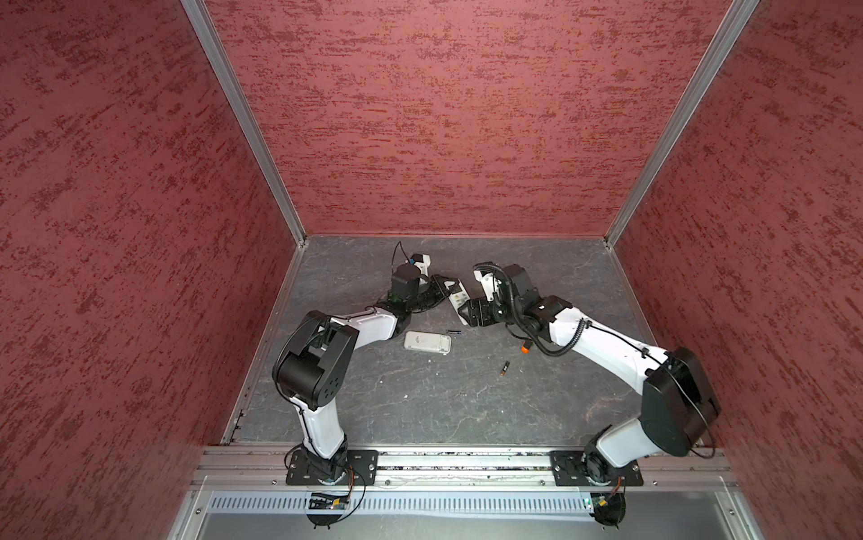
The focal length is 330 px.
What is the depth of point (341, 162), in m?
1.030
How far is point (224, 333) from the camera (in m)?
0.840
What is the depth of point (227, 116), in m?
0.862
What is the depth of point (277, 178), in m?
1.057
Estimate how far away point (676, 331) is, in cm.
93.9
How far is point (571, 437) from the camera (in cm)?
80.2
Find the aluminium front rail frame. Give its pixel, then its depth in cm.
(211, 468), 77.2 cm
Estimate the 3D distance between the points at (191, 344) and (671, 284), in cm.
126.3
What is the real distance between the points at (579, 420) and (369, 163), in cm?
94.1
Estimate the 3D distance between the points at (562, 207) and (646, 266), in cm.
33.8
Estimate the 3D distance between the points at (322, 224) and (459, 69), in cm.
74.0
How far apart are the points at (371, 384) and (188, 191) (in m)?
0.634
